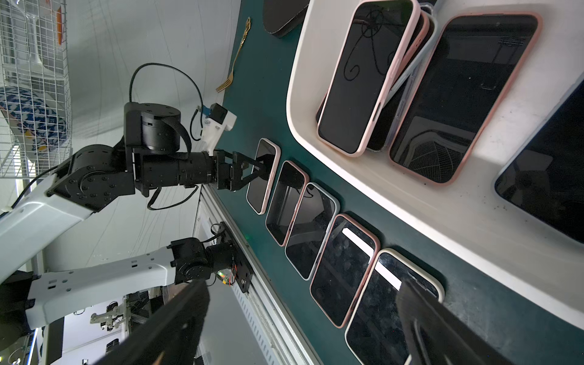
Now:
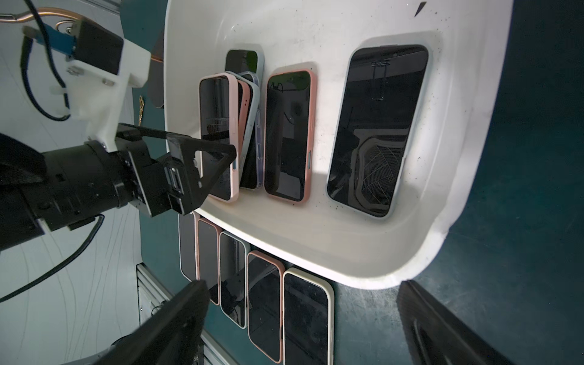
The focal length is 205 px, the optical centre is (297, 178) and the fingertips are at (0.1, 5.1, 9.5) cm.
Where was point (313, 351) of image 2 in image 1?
[390, 337]
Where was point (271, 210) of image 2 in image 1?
[396, 180]
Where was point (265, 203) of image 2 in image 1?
[387, 170]
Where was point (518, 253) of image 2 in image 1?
out of view
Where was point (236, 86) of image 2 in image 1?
[417, 16]
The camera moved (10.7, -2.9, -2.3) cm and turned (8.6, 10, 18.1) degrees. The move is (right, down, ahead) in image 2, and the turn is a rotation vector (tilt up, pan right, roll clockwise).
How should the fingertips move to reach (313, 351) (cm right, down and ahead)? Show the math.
Same point in image 1: (390, 337)
Lens distortion: small
Corrected for the turn = (390, 337) rotated by (-8.6, -10, -18.1) degrees = (408, 341)
Disparity in x = 408 - 313 = 95 px
Pixels from centre = 408 - 297 = 111 px
Depth = (focal length * move right - pixels from centre * move ahead) / disparity = (205 * 10.7 - 111 * (-2.3)) / 95 = (2193.5 - (-255.3)) / 95 = 2448.8 / 95 = 25.8 cm
Right of the camera ~ 2.0 cm
Down from the camera ~ 20.3 cm
From the fingertips = (right, down, depth) - fingertips = (2.0, 20.3, 25.8) - (0.1, 5.1, 9.5) = (1.9, 15.2, 16.3) cm
Between the fingers? no
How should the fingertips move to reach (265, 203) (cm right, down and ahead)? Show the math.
Same point in image 1: (387, 170)
Lens distortion: small
Corrected for the turn = (387, 170) rotated by (-8.6, -10, -18.1) degrees = (345, 179)
Disparity in x = 345 - 265 = 80 px
Pixels from centre = 345 - 297 = 48 px
Depth = (focal length * move right - pixels from centre * move ahead) / disparity = (205 * 10.7 - 48 * (-2.3)) / 80 = (2193.5 - (-110.4)) / 80 = 2303.9 / 80 = 28.8 cm
Right of the camera ~ -4.4 cm
Down from the camera ~ 3.3 cm
From the fingertips = (right, down, depth) - fingertips = (-4.4, 3.3, 28.8) - (0.1, 5.1, 9.5) = (-4.5, -1.8, 19.3) cm
Between the fingers? no
